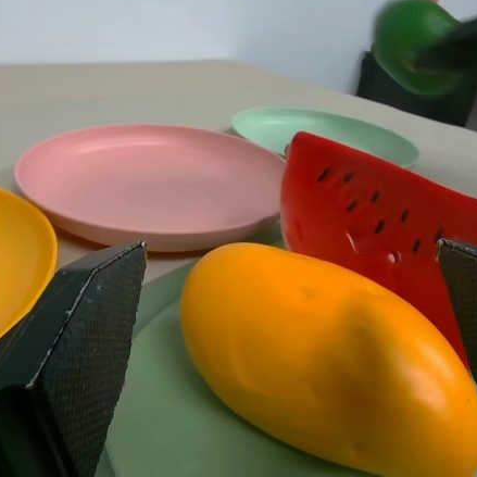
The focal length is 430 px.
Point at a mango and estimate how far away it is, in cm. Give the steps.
Pixel: (311, 351)
Edge pixels: (299, 449), (373, 281)
Apparent size = √((373 − 299)² + (449 − 281)²) = 184 px
Real size ≈ 5.7 cm
Distance = focal length × real size ÷ apparent size = 430 × 5.7 ÷ 184 = 13.3 cm
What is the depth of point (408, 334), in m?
0.12
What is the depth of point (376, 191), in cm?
19.5
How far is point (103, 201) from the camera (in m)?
0.29
